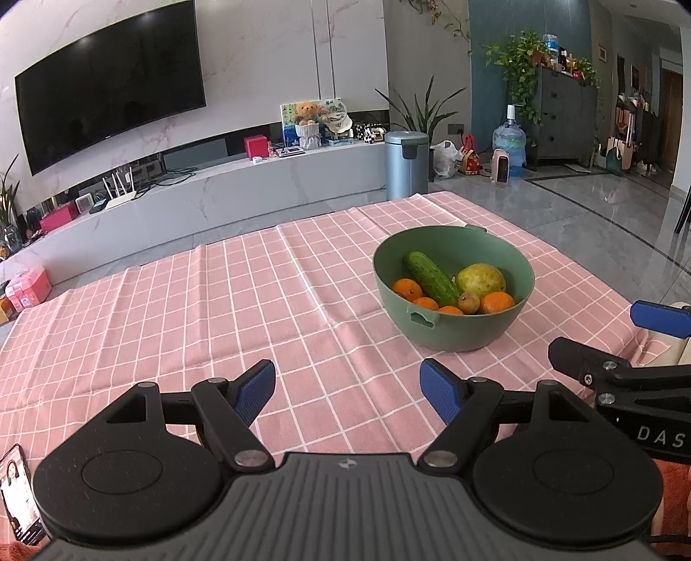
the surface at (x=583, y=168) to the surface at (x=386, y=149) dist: 8.2 ft
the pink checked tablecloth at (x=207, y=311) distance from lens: 1.5 ft
